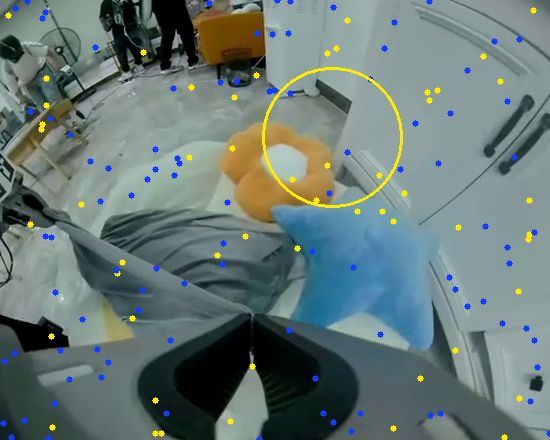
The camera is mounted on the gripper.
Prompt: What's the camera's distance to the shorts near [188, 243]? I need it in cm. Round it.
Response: 32cm

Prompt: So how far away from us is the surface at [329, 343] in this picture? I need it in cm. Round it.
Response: 7cm

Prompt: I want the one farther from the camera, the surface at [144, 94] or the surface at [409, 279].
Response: the surface at [144, 94]

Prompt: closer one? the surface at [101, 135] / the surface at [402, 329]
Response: the surface at [402, 329]

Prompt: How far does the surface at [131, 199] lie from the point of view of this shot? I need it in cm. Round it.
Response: 38cm

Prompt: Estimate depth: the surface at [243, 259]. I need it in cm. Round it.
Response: 32cm

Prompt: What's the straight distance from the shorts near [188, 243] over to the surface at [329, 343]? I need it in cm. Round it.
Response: 32cm

